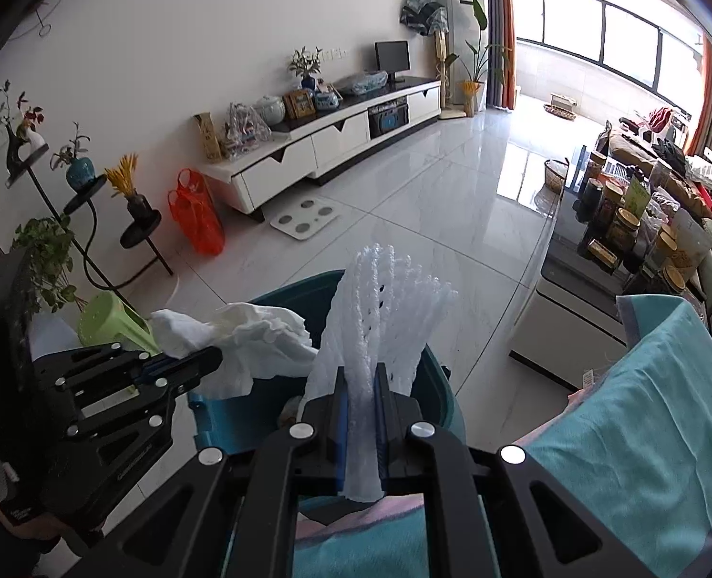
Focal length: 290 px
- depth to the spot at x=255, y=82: 1.32 metres
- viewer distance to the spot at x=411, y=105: 1.95 metres
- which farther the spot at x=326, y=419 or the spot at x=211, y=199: The spot at x=211, y=199
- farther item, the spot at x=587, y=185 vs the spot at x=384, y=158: The spot at x=384, y=158
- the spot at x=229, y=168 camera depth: 1.24 metres
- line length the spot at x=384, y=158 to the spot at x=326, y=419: 2.03 metres
